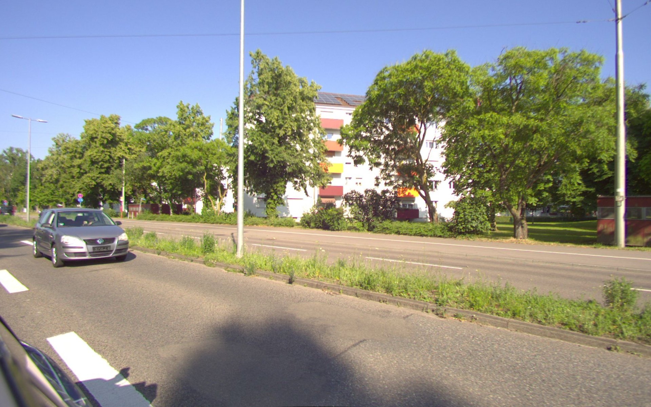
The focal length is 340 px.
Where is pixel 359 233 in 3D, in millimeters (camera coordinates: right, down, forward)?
(2206, 1692, 18936)

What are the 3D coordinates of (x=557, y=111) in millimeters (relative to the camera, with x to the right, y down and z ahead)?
(10476, -3895, 14932)

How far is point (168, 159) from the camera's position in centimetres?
3841

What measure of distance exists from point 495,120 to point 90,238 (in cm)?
1558

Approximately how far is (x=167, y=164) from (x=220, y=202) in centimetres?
713

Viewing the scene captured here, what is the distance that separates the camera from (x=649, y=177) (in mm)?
20722

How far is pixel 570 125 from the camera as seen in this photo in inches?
578

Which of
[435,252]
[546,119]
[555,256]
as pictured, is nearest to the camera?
[555,256]

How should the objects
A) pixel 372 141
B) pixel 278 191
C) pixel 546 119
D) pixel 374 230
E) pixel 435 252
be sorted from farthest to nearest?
pixel 278 191
pixel 374 230
pixel 372 141
pixel 546 119
pixel 435 252

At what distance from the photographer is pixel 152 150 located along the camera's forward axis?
43427mm

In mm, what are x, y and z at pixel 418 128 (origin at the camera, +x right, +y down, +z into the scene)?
(5697, -4148, 19613)

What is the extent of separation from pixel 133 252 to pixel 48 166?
264 feet

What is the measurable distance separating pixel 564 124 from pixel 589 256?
21.8 feet

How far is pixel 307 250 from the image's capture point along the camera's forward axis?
459 inches

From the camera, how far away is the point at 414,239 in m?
15.8

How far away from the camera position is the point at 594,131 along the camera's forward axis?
13.0 meters

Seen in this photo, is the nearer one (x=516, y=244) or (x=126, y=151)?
(x=516, y=244)

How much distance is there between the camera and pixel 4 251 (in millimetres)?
10804

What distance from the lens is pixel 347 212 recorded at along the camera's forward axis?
22.3 metres

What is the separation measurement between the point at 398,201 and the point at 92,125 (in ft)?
198

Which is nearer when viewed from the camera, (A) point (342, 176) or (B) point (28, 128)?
(B) point (28, 128)

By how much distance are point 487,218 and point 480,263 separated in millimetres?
8134

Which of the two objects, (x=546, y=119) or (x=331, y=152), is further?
(x=331, y=152)
